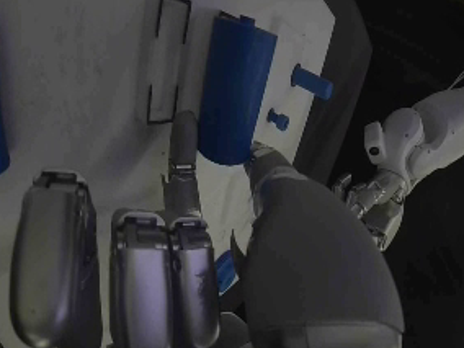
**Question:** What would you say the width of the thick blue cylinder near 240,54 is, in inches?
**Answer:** 1.3

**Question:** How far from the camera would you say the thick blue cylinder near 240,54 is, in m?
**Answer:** 0.103

